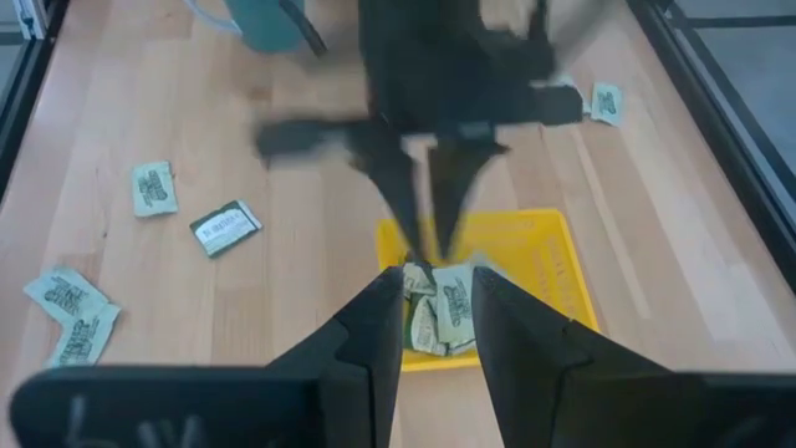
Q1. Across, is the green packet at (228,225) bigger than 8 centimetres? Write 1 for yes and 0 for no.
A1. 0

